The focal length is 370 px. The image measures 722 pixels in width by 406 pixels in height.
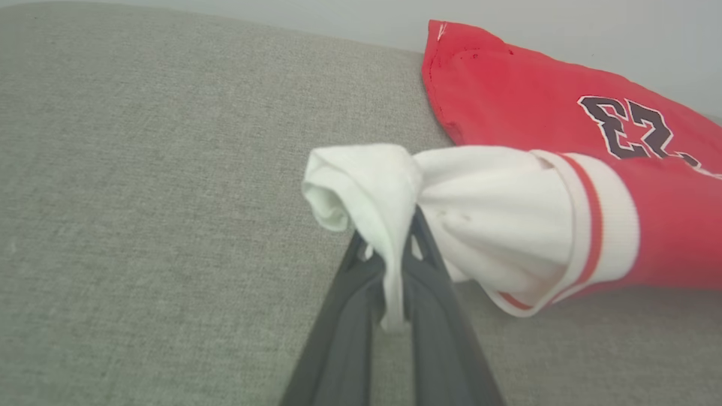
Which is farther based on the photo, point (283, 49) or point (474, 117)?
point (283, 49)

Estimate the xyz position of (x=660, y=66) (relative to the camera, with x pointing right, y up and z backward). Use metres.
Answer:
(0.463, 0.212, -0.502)

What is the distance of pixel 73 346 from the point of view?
13.8cm

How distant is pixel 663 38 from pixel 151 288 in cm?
67.0

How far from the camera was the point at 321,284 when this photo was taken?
160 mm

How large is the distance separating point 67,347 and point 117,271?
0.030 meters

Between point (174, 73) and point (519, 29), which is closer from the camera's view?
point (174, 73)

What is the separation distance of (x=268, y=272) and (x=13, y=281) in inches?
3.70

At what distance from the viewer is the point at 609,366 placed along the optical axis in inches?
5.75

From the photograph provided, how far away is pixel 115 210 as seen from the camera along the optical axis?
0.176 metres

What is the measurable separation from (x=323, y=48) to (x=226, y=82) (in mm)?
92

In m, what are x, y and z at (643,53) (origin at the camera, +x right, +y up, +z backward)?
(0.423, 0.225, -0.490)

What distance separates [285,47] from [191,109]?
4.26 inches

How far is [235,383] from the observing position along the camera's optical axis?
0.135 metres

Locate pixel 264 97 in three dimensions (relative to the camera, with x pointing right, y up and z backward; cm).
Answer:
(-6.2, 6.9, -24.4)

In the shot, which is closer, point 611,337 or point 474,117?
point 611,337

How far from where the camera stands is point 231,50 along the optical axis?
0.941 feet

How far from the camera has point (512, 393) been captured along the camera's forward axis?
137 mm

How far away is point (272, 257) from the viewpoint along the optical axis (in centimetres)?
16.6

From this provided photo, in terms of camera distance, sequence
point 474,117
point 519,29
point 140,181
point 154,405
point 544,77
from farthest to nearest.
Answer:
point 519,29 → point 544,77 → point 474,117 → point 140,181 → point 154,405

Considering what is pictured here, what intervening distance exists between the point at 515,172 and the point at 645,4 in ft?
1.773

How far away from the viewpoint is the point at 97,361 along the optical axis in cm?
13.6

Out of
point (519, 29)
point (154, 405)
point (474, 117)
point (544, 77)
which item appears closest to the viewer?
point (154, 405)
